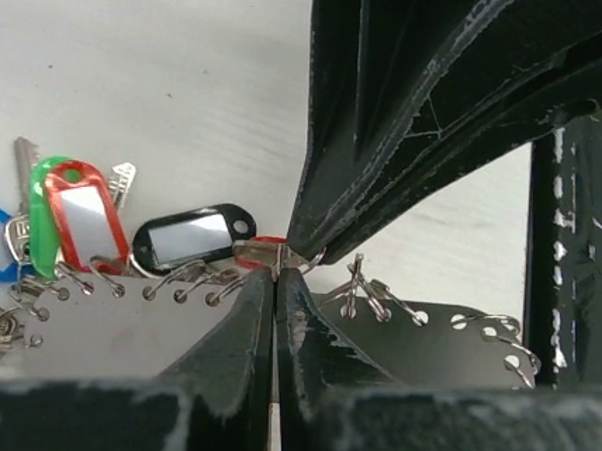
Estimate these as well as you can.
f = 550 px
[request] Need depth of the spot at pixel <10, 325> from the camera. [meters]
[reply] Close to 0.168 meters.
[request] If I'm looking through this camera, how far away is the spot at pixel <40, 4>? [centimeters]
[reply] 23.1 centimeters.
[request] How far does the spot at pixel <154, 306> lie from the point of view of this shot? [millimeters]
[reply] Approximately 160 millimeters.
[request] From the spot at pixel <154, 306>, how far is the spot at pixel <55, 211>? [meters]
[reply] Straight line: 0.064 meters.
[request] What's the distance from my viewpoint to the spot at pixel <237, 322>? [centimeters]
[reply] Roughly 10.3 centimeters.
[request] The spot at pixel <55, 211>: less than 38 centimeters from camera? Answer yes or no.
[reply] yes
